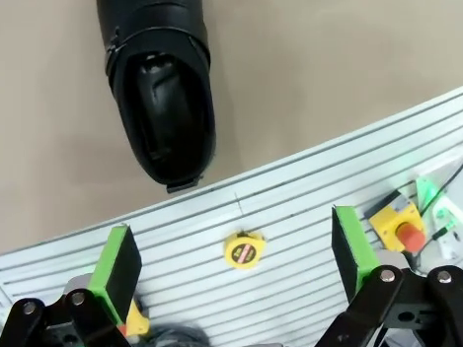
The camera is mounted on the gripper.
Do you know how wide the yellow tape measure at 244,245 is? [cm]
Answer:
5.8 cm
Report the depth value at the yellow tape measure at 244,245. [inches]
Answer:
20.9 in
